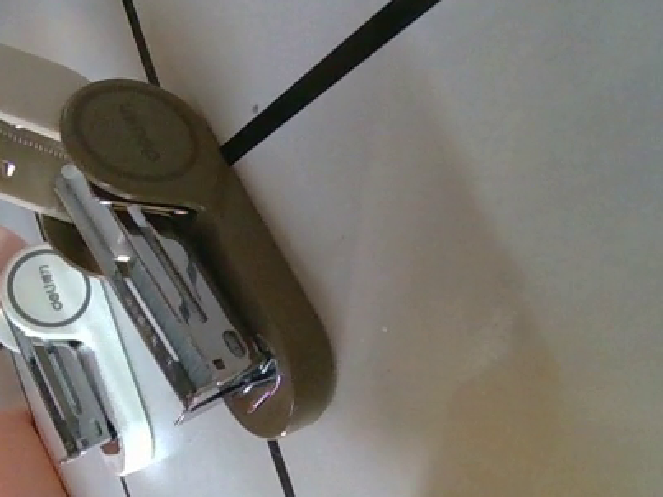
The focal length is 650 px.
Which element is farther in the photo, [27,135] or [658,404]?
[27,135]

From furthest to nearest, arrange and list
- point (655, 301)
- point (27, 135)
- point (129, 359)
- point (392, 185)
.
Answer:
point (129, 359)
point (27, 135)
point (392, 185)
point (655, 301)

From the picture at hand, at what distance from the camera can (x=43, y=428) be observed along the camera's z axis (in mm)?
267

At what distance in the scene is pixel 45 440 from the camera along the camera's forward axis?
0.269 metres

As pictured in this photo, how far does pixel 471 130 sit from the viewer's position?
0.250 ft

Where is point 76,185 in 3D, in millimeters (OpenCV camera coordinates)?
(-44, -11, 111)

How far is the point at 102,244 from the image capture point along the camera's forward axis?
0.109 meters

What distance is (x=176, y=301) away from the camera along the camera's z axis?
0.338ft

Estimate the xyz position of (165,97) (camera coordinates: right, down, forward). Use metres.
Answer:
(-0.029, -0.026, 0.115)

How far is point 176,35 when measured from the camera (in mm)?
120

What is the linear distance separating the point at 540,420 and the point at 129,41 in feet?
0.352

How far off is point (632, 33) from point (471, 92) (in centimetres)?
1.8

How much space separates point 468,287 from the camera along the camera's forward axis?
0.081 metres

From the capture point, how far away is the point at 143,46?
0.130m

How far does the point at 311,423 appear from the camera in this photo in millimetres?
112

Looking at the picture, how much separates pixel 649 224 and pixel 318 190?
0.048 metres

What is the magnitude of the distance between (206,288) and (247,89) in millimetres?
33

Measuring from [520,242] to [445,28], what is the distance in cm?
2.6

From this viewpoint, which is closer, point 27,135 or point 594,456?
point 594,456

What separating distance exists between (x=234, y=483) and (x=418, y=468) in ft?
0.202

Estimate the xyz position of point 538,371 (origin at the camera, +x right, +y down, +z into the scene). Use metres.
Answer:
(0.024, 0.014, 0.075)

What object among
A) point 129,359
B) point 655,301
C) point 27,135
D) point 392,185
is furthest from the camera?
point 129,359

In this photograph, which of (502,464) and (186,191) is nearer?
(502,464)
